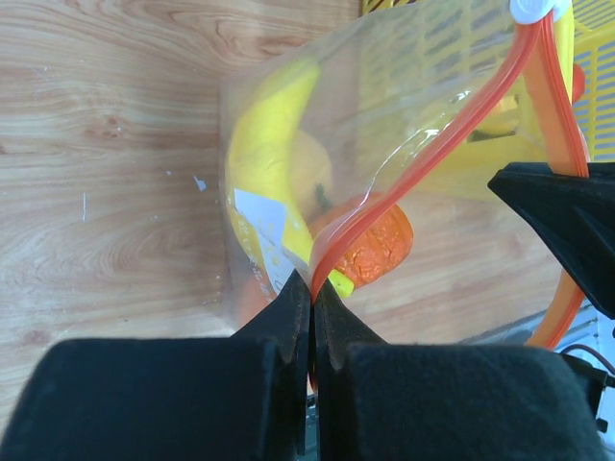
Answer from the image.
**Question:** What's the length of the vector from pixel (37, 197) to pixel (230, 330) (m)? Tell me briefly.
**Answer:** 0.190 metres

**Question:** distance from camera to pixel (446, 225) (m)? Tell me briefly.
**Answer:** 0.493 metres from the camera.

**Question:** Compute the depth difference, pixel (37, 197) minus pixel (583, 204). In m, please. Tell me briefly.
**Answer:** I'd say 0.130 metres.

**Question:** What distance is pixel (572, 331) from the camera at (m)? Tell me briefly.
**Answer:** Around 0.641 metres.

**Question:** Work out how far pixel (230, 330) is from the camera's viewpoint. In m, please. Tell me briefly.
**Answer:** It's 0.352 metres away.

**Question:** Report the depth value at pixel (86, 261). In m, please. Tell me briefly.
**Answer:** About 0.295 metres.

